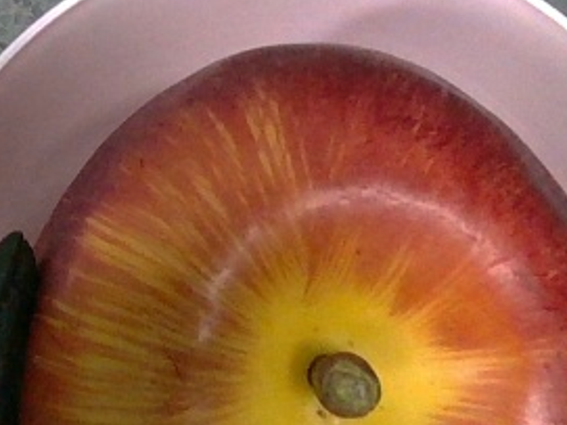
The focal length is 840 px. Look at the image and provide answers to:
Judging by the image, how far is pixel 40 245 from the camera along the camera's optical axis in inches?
3.66

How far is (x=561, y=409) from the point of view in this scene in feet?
0.278

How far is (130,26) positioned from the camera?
0.404 feet

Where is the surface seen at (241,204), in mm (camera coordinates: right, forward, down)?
(-4, 84, -1)

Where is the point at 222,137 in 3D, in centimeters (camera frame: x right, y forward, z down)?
(-0.6, 8.7, -0.8)

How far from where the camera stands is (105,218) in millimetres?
86

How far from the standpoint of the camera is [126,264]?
3.30 inches

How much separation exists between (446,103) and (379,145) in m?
0.011

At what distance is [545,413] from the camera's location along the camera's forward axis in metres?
0.084

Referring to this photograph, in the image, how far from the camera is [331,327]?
8.5 centimetres

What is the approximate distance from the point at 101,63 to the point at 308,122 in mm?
49

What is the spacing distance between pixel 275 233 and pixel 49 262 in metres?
0.025

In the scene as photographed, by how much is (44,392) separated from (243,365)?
0.066 feet

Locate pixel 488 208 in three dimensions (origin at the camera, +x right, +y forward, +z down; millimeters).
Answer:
(21, 88, -1)

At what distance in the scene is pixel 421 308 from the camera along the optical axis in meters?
0.085

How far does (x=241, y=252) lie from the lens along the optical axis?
83mm
